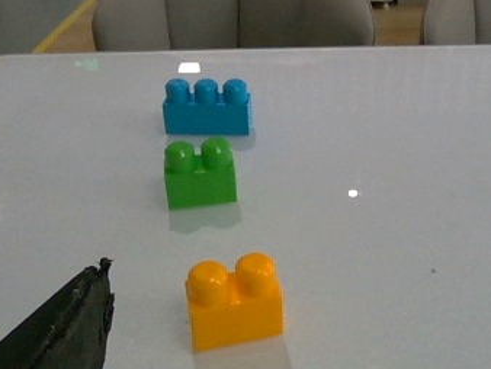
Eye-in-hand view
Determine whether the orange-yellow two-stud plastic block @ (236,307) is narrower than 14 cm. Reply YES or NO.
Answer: YES
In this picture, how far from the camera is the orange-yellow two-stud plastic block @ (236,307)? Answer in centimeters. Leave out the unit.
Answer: 38.3
